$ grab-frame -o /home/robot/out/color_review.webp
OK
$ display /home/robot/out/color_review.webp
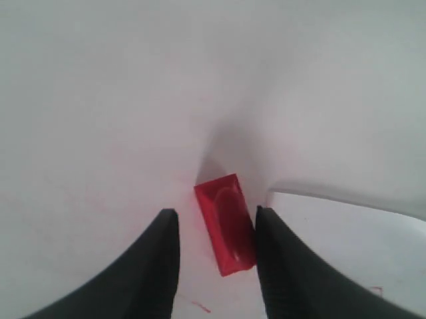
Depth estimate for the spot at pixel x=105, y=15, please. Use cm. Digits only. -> 18.5
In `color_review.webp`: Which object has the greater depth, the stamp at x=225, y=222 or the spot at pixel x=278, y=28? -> spot at pixel x=278, y=28
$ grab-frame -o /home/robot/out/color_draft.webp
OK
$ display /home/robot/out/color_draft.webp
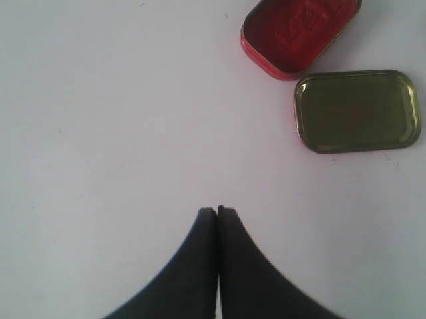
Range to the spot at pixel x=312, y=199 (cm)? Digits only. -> 32.7
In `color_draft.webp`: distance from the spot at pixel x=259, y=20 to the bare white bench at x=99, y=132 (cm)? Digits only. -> 19.7
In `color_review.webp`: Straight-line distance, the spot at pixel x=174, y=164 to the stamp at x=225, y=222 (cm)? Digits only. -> 5.0
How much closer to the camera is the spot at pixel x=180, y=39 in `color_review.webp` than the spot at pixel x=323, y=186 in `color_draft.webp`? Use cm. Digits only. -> 13.8
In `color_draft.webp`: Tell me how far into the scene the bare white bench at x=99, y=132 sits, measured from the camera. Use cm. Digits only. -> 32.2
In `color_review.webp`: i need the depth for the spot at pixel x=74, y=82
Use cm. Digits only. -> 17.1
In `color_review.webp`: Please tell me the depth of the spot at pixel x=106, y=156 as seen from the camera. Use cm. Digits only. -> 16.4
